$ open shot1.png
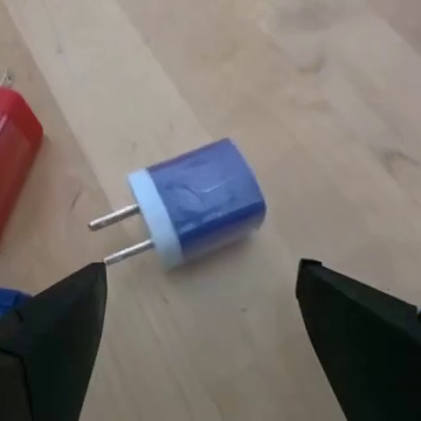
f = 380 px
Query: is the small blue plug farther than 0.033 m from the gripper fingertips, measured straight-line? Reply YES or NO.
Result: NO.
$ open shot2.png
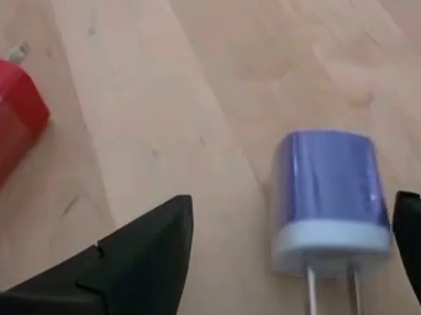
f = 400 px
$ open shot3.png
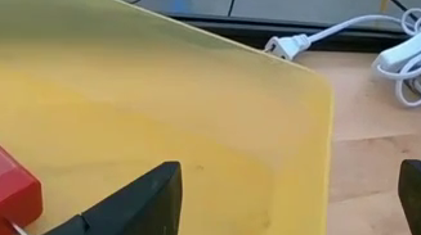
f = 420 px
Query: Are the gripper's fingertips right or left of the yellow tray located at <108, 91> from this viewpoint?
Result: Right.
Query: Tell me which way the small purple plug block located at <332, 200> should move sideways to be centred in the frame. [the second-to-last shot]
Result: Left.
